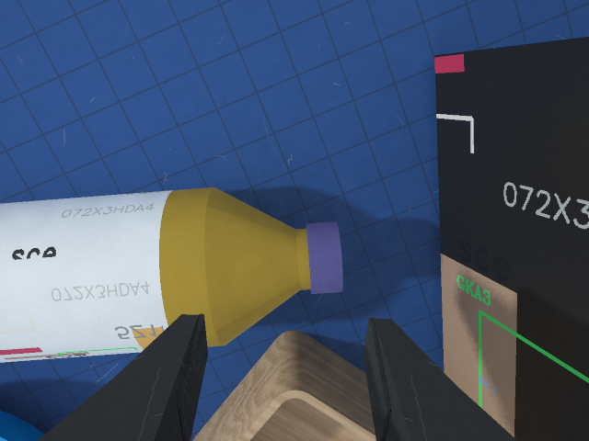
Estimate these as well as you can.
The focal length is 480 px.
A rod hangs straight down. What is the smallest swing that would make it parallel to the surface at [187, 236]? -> 50°
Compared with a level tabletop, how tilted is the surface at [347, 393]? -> 90°
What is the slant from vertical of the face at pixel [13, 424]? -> 30°
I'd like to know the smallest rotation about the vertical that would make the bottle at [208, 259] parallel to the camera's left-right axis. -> 4°
